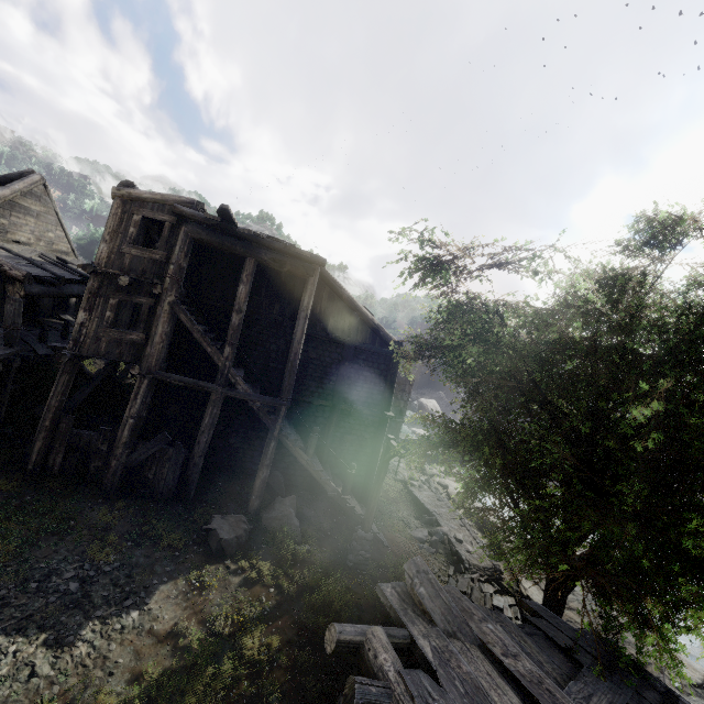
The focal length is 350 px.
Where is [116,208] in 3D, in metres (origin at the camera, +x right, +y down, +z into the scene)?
(-7.55, -4.59, 11.26)

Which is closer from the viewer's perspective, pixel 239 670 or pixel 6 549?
pixel 239 670

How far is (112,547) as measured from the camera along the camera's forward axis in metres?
9.98

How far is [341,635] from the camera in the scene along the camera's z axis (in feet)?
14.2

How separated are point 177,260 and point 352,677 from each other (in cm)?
1182

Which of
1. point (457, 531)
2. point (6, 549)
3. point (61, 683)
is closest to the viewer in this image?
point (61, 683)

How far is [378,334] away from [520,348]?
870 centimetres

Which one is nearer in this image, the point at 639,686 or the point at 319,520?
the point at 639,686

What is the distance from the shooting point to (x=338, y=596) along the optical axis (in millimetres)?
11086

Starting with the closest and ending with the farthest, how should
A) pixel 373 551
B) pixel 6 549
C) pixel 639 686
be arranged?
pixel 639 686, pixel 6 549, pixel 373 551

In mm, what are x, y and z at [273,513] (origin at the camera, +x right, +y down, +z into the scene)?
(-2929, 6002, 13109)

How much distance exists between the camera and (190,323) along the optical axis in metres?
12.1

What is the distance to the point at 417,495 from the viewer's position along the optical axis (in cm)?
2033

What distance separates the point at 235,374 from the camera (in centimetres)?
1248

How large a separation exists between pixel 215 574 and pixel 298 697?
3.81m

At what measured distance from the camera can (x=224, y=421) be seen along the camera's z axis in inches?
578

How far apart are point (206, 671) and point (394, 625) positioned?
5.76 meters

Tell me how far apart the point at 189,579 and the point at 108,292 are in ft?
29.7

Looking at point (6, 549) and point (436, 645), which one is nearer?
point (436, 645)

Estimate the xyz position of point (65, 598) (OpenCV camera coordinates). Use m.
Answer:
(-6.84, 5.89, 8.40)

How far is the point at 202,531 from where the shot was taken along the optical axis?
37.9 feet

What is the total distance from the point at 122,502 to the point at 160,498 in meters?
1.13

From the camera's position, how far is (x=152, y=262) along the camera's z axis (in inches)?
464
